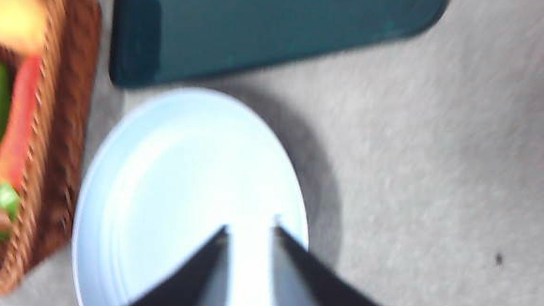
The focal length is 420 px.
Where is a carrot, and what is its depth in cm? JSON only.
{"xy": [17, 118], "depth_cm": 35.9}
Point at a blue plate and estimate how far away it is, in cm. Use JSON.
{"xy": [187, 165], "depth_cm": 31.4}
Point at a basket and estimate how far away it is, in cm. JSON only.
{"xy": [69, 108], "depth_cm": 33.6}
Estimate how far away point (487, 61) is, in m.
0.22
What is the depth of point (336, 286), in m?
0.09
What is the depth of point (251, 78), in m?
0.30
